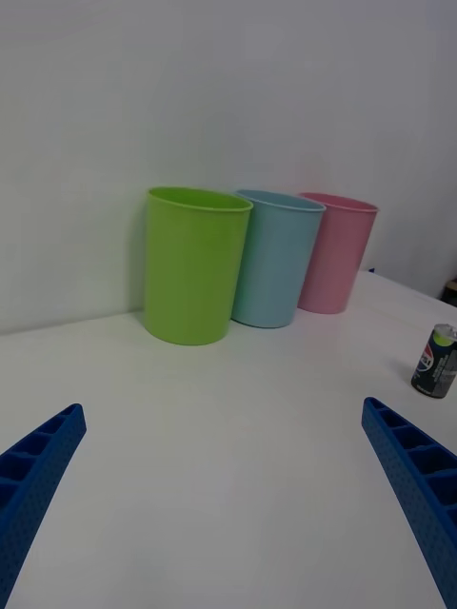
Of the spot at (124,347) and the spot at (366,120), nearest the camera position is the spot at (124,347).
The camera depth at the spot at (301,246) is 598 mm.
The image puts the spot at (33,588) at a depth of 265 mm.
